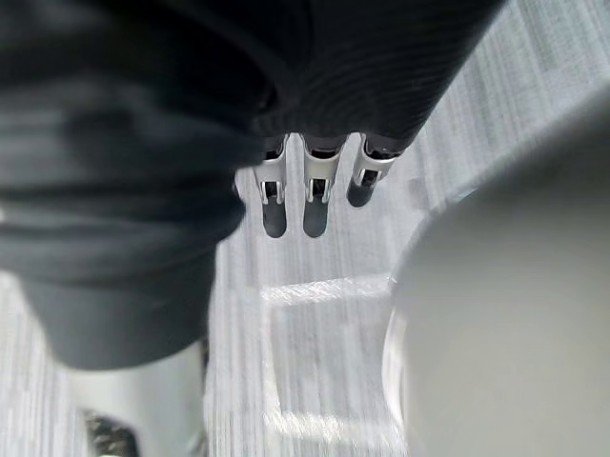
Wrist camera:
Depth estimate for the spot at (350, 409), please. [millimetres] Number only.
577
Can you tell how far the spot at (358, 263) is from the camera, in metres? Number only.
0.613
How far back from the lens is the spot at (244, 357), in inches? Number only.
28.1
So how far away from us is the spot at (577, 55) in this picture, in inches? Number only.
19.1
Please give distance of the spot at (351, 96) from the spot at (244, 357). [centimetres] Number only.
74.1
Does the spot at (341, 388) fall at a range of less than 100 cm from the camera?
yes
